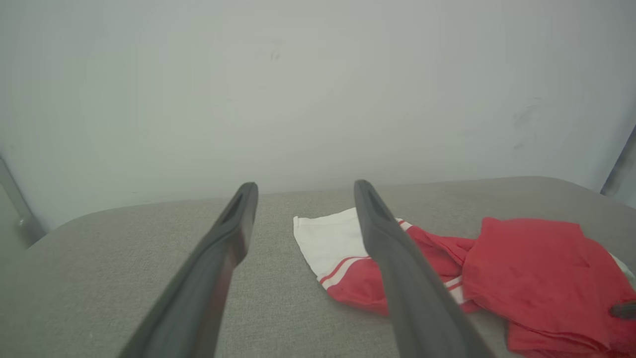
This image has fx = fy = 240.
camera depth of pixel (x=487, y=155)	73.7 centimeters
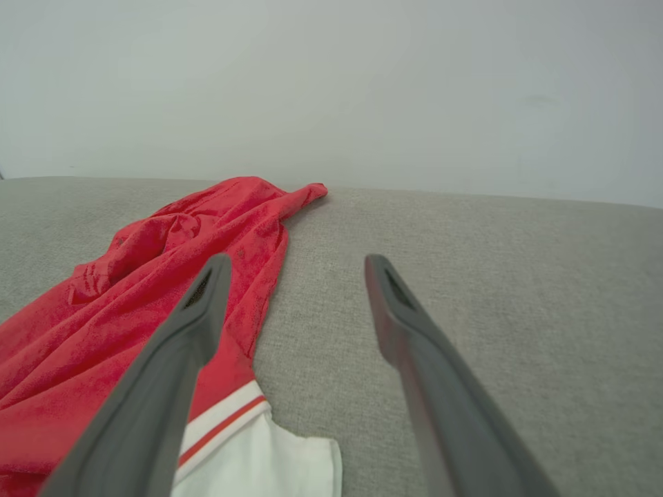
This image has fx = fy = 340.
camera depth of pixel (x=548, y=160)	53.4 centimeters
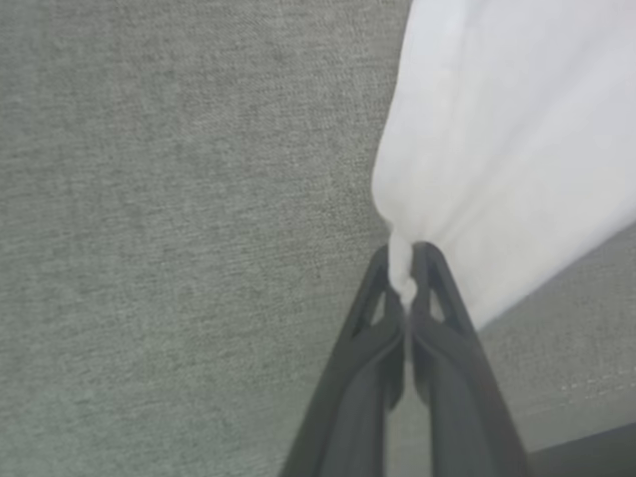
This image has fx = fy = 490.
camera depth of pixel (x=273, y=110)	15.2 centimeters
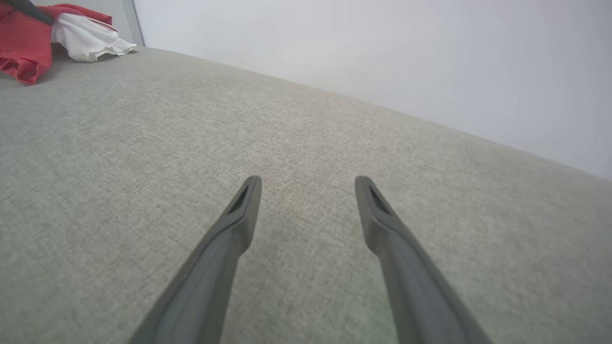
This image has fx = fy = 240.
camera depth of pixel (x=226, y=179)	13.5 centimeters
